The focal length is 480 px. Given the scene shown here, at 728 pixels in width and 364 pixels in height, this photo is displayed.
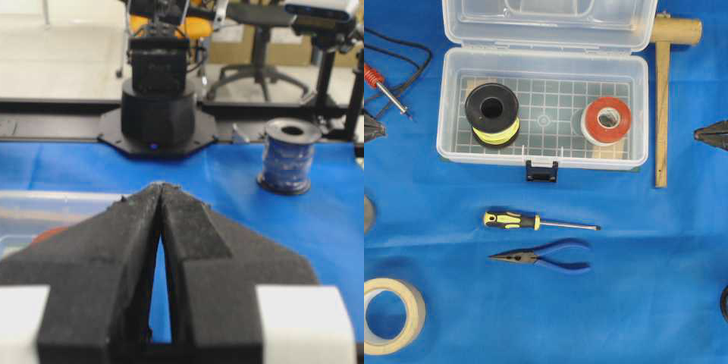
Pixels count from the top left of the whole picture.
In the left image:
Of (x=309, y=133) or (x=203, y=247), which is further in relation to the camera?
(x=309, y=133)

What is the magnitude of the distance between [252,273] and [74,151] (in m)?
0.661

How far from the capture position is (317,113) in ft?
2.751

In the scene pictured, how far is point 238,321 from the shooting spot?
0.246 feet

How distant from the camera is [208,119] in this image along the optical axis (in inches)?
31.50

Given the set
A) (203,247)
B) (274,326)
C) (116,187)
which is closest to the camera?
(274,326)

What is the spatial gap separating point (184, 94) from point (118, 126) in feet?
0.424

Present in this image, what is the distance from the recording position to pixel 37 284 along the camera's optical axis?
83 millimetres

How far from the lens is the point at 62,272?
3.43 inches

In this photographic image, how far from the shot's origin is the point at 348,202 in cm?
64.3

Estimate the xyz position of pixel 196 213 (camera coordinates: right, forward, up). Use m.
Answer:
(0.004, 0.125, -0.008)

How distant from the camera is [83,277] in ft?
0.281

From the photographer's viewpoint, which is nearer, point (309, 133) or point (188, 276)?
point (188, 276)

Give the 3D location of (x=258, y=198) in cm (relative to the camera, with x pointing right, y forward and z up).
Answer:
(10.1, 63.9, -2.1)

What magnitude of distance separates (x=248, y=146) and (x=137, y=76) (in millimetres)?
205

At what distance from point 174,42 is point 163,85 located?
62 millimetres

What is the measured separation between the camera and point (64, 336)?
0.071 metres
